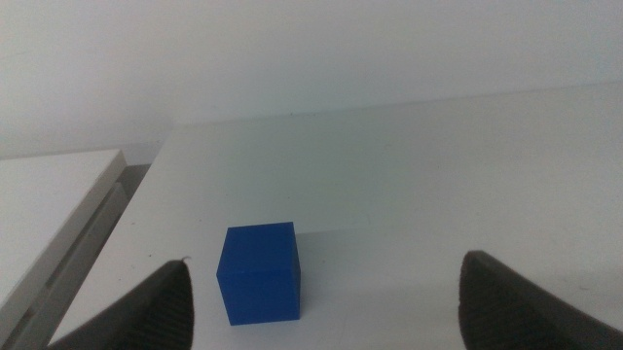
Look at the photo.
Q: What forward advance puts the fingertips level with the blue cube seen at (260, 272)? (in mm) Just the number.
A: 145
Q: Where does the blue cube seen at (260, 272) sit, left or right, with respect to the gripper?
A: left
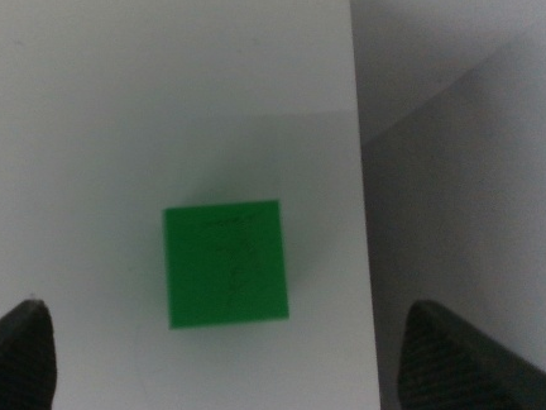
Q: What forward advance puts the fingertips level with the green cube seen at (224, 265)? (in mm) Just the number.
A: 110
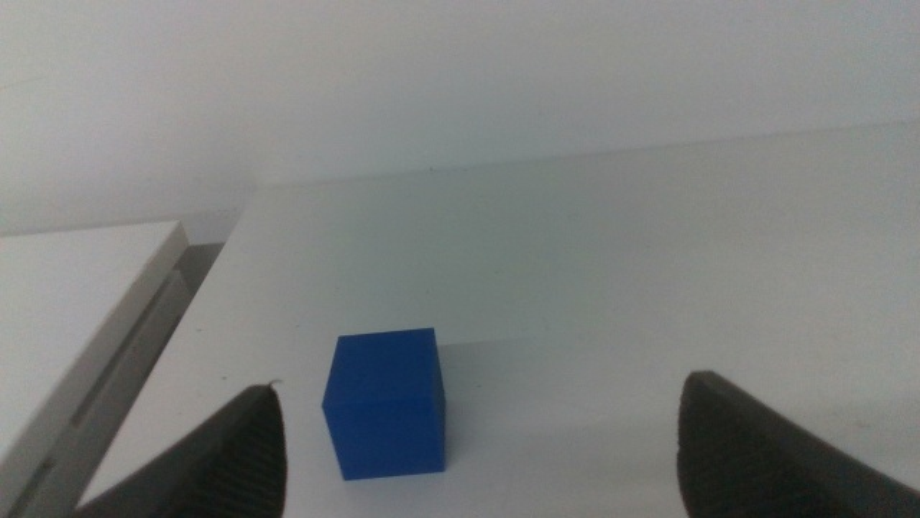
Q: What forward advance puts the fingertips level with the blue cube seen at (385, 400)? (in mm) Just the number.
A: 146
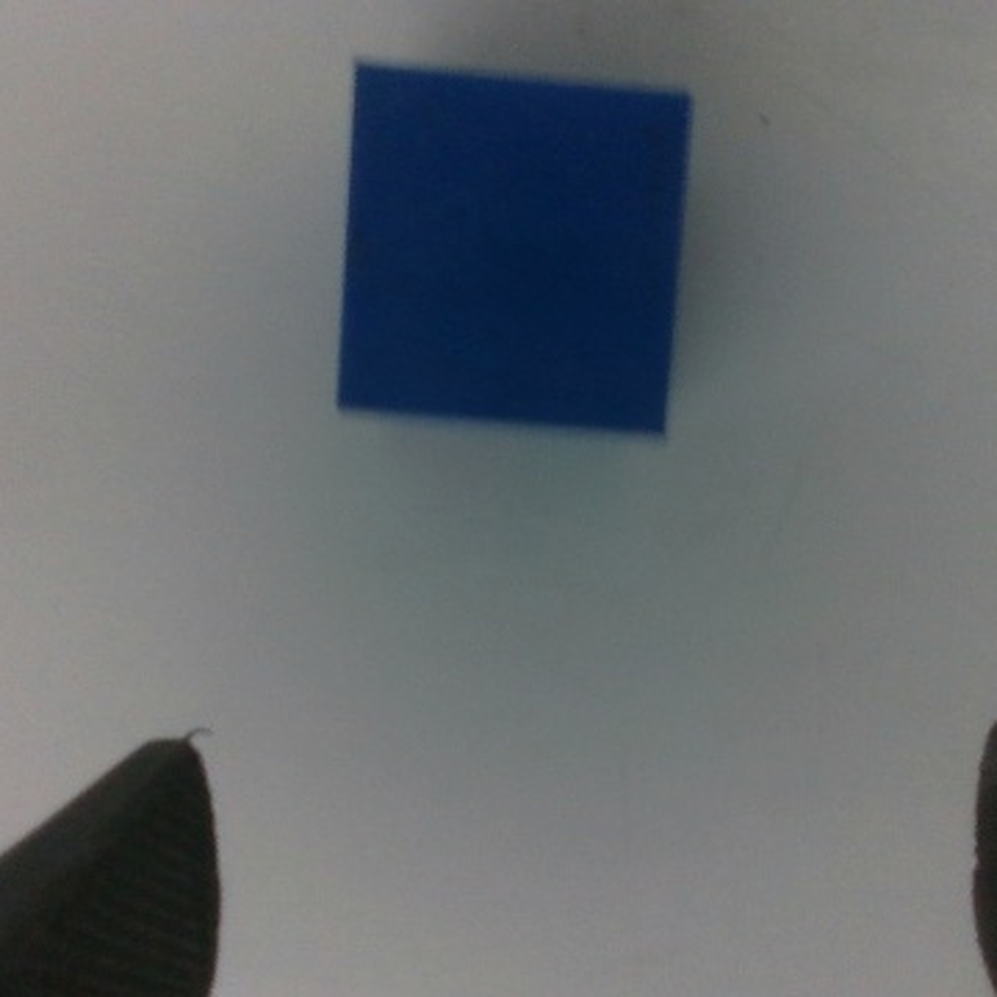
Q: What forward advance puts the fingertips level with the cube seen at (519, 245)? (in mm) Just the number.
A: 80
